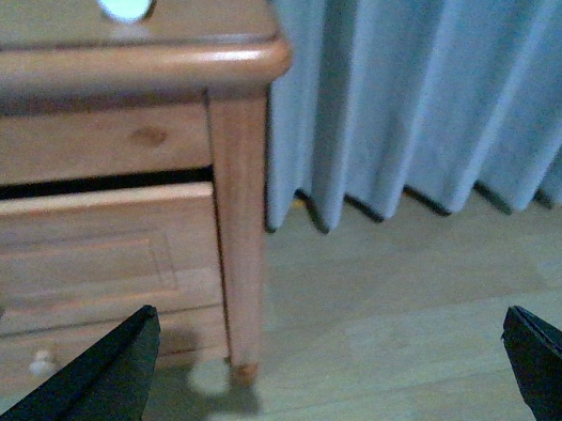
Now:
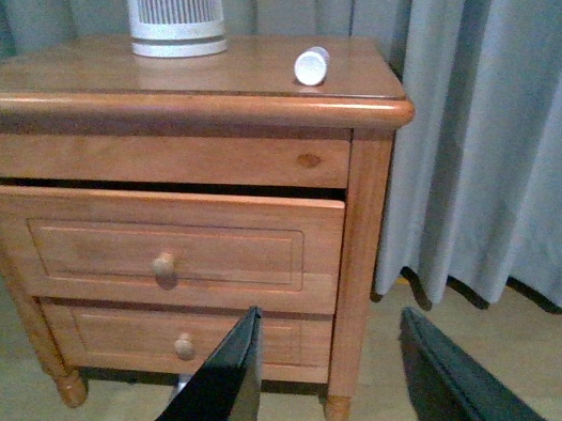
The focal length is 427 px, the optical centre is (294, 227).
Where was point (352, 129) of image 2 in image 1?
[205, 89]
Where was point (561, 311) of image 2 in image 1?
[450, 213]
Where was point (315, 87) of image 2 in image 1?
[138, 24]
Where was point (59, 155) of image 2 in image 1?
out of view
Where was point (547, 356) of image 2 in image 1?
[441, 264]
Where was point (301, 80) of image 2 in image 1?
[113, 13]
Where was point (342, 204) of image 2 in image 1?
[209, 189]
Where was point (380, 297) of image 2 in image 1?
[275, 229]
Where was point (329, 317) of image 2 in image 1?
[218, 305]
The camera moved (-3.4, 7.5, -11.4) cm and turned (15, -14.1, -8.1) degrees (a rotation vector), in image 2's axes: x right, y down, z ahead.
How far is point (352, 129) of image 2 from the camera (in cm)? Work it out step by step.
Same point in image 1: (205, 89)
Lens distortion: small
With the camera's turn undone = (205, 89) rotated by (-15, 14.1, 8.1) degrees = (325, 204)
Parallax in y = 204 - 129 = 75 px
Pixels from centre = 204 - 227 = -23 px
Depth = (focal length * move down - pixels from centre * move ahead) / parallax = (427 * 7.5 - (-23) * (-11.4)) / 75 = (3202.5 - 262.2) / 75 = 2940.3 / 75 = 39.2 cm
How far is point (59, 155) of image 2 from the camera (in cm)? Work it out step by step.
Same point in image 1: out of view, so can't triangulate
Estimated depth ~ 44.2 cm
